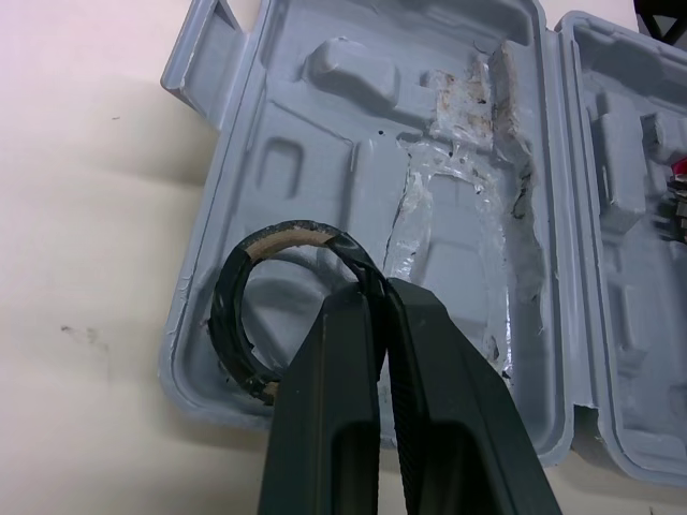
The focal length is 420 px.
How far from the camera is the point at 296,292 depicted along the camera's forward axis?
12.7 cm

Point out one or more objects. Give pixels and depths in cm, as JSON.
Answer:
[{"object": "black tape roll", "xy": [221, 321], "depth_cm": 10.3}]

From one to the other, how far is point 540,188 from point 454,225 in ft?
0.127

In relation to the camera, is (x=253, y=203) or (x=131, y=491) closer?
(x=131, y=491)

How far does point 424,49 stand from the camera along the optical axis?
184 millimetres

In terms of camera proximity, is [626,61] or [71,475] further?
[626,61]

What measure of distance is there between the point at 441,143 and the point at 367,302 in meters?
0.099

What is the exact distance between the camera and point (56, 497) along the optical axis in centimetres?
10.7

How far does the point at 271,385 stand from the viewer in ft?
0.331

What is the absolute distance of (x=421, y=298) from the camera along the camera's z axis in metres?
0.083

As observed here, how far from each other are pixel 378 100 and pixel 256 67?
47mm

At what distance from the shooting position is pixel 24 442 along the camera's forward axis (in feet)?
0.360

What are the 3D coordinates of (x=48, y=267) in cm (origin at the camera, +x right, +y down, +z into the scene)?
(-8.9, 0.1, 12.5)

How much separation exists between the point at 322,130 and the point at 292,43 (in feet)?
0.142

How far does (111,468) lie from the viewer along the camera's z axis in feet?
0.365

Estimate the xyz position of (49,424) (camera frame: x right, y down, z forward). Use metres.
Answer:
(-0.079, 0.043, 0.112)

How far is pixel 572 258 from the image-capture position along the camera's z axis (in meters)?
0.149

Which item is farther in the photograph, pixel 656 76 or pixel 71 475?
pixel 656 76
